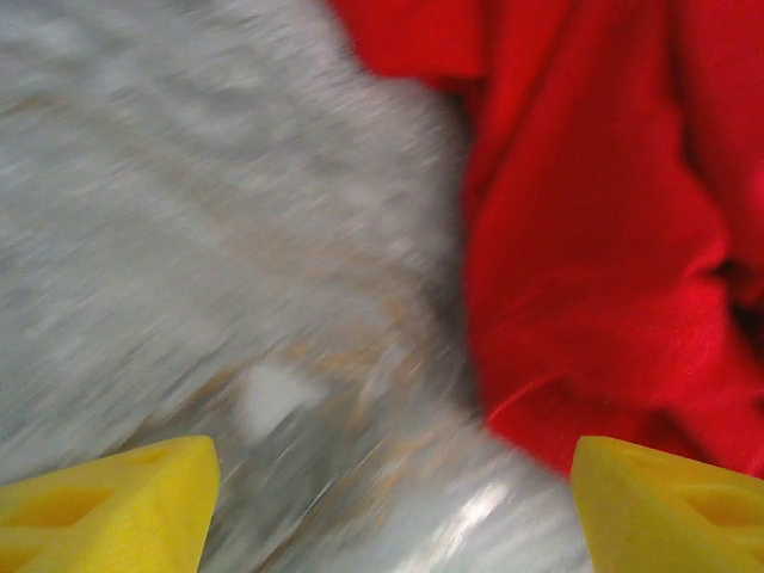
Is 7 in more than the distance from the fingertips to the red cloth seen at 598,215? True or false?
true
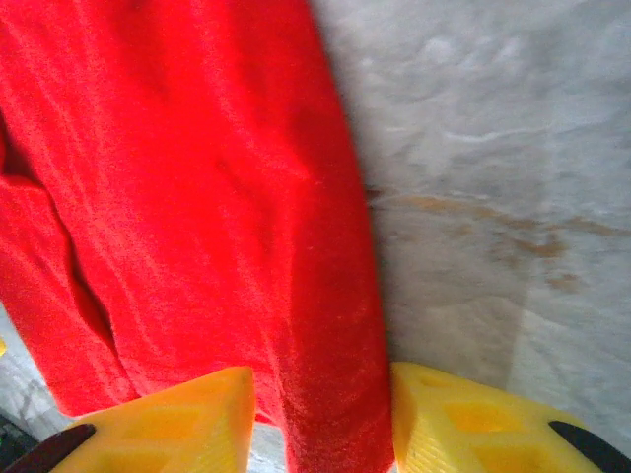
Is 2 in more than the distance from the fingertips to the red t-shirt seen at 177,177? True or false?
false
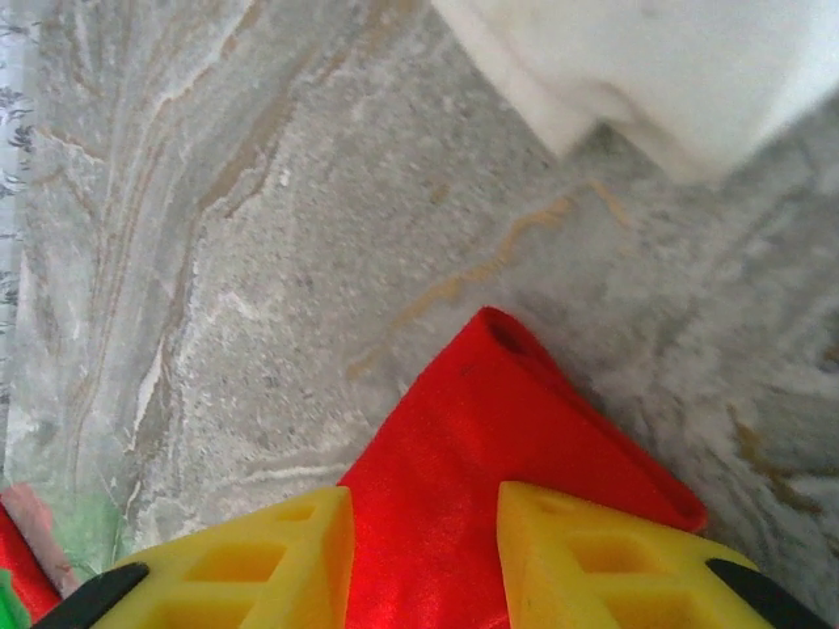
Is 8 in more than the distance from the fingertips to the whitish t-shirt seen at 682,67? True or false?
true
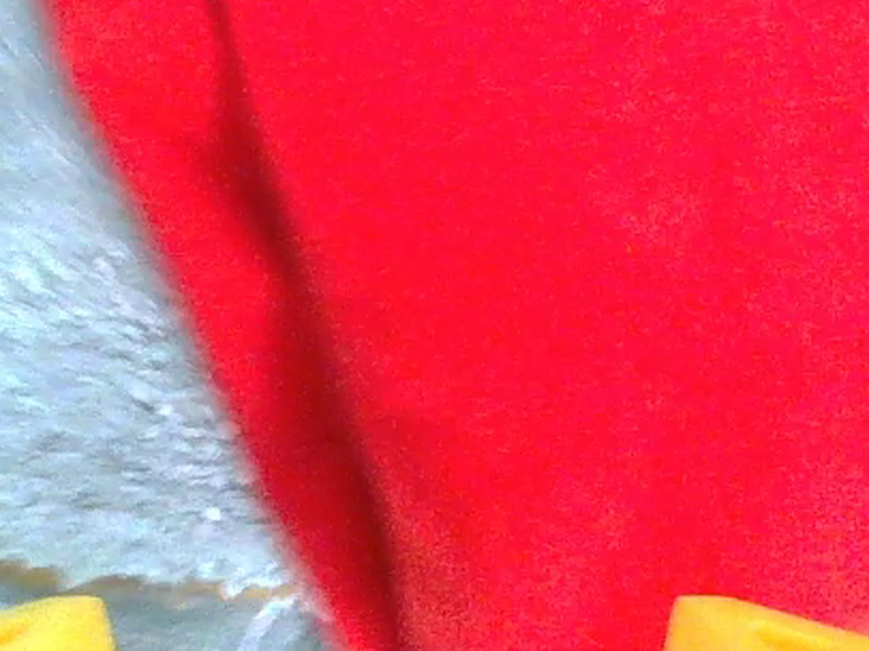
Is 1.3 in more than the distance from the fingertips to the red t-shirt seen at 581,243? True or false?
false
